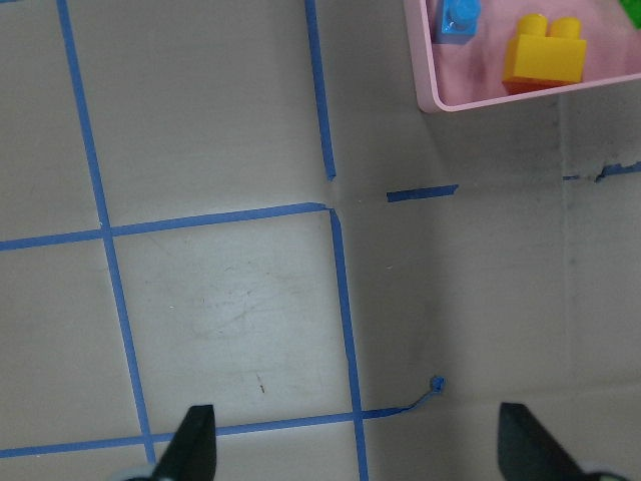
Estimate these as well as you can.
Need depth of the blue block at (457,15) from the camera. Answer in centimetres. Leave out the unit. 39.7
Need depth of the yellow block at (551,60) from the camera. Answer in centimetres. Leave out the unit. 42.7
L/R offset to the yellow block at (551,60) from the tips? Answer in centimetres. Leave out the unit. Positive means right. +19.6
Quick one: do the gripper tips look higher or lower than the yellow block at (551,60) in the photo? lower
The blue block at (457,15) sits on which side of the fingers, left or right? right
